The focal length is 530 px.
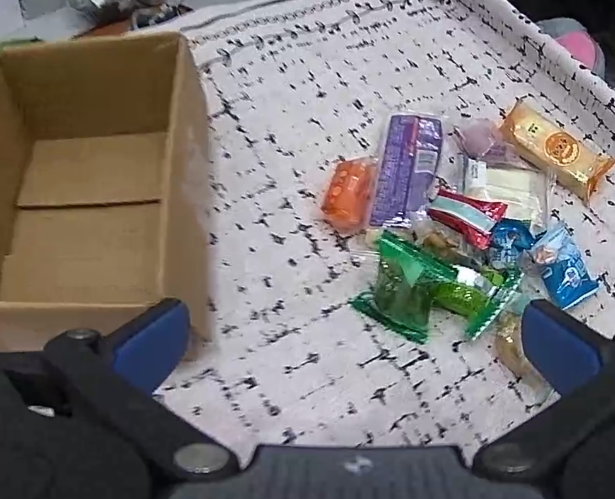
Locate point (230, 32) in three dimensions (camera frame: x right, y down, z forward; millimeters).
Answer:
(-78, -206, 473)

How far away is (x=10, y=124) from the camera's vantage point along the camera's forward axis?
35.5 cm

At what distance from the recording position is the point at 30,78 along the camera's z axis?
34.6 cm

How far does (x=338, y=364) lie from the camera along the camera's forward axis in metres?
0.328

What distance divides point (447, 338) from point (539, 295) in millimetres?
81

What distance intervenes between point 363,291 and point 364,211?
2.29 inches

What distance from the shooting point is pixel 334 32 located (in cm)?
48.3

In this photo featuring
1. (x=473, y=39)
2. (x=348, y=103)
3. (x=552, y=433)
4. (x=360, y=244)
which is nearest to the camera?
(x=552, y=433)

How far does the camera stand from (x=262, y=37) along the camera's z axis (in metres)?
0.468

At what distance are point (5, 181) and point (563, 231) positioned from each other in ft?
1.383

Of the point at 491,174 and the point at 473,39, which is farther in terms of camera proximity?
the point at 473,39

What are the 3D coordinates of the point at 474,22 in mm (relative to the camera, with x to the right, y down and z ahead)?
(178, -241, 505)

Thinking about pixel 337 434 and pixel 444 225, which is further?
pixel 444 225

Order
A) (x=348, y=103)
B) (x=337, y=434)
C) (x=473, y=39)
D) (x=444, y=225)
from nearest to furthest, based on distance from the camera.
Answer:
1. (x=337, y=434)
2. (x=444, y=225)
3. (x=348, y=103)
4. (x=473, y=39)

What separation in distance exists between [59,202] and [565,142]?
1.343ft

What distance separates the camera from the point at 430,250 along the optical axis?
342 millimetres

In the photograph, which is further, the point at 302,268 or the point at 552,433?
the point at 302,268

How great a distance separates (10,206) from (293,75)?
0.266 m

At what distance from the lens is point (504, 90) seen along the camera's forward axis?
45.2 centimetres

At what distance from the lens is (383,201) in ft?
1.213

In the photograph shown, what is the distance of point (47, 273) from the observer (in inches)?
13.48

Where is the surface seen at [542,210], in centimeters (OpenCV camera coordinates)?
(17.5, -2.6, 36.5)

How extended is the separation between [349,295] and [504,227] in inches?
4.76
